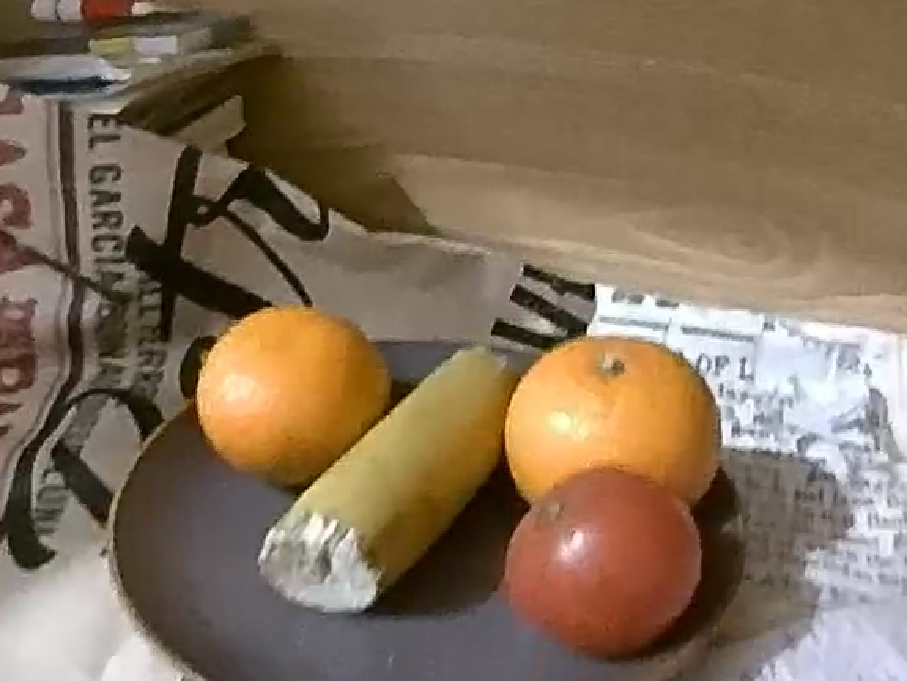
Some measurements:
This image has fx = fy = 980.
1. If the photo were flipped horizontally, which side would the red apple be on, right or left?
left
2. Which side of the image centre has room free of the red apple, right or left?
left
